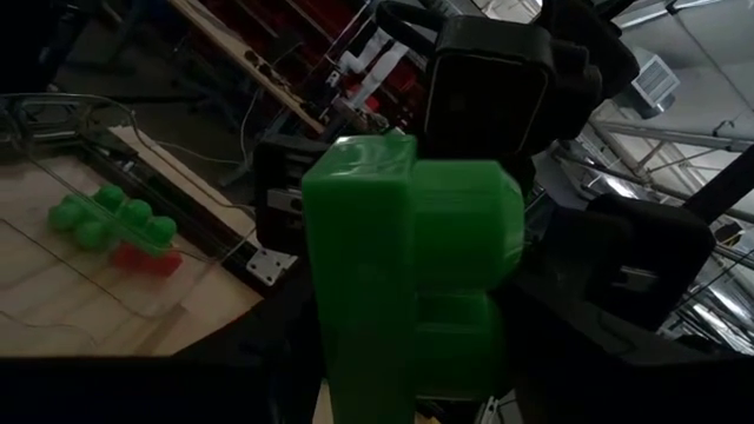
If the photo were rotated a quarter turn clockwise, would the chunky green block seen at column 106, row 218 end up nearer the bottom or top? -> top
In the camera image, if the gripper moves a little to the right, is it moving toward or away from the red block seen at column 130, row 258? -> away from
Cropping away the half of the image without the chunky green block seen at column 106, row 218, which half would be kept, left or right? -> left
